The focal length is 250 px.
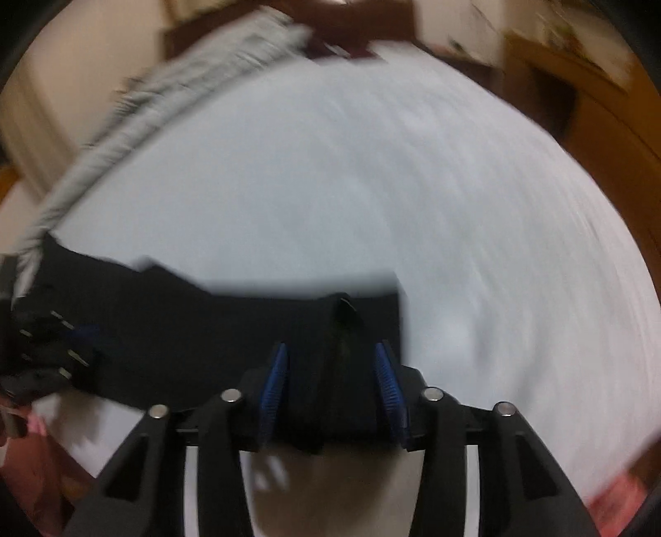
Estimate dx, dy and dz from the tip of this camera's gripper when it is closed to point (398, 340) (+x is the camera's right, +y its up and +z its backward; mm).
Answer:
(44, -2, -34)

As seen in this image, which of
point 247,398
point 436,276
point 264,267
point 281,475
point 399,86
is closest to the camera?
point 247,398

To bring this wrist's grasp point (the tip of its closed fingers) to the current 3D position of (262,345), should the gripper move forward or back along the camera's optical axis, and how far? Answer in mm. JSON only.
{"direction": "forward", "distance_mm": 35}

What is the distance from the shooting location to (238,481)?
1.65 inches

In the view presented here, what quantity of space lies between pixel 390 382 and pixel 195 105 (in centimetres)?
111.6

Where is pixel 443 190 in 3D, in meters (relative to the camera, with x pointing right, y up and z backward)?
(0.117, 0.097, -0.232)

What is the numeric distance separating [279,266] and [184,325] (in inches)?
3.90

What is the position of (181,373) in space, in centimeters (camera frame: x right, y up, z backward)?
(-11.4, -6.9, -15.9)

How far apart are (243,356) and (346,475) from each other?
106 mm

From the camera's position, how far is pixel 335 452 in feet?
0.45

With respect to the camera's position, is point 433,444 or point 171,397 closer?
point 433,444

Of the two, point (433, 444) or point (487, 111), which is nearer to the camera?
point (433, 444)

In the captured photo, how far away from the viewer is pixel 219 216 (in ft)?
0.90

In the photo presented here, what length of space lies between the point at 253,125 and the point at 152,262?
357 millimetres

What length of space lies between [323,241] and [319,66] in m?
0.88

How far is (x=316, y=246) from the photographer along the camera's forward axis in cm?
22.4

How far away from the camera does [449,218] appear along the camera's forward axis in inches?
8.37

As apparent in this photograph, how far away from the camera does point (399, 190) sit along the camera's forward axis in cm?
24.3

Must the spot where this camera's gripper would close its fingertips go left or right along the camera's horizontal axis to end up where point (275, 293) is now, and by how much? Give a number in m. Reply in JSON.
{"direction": "left", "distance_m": 0.046}

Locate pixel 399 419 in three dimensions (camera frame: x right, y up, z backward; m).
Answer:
(0.022, -0.044, -0.071)

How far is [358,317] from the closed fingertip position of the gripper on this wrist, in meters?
0.05

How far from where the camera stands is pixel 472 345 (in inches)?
6.10

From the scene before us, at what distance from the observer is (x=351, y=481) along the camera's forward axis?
12.4 centimetres

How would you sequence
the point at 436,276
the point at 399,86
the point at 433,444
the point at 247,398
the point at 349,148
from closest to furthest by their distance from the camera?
the point at 433,444 → the point at 247,398 → the point at 436,276 → the point at 349,148 → the point at 399,86

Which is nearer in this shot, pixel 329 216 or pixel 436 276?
pixel 436 276

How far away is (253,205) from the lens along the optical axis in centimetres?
27.3

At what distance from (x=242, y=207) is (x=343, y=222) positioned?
0.13 metres
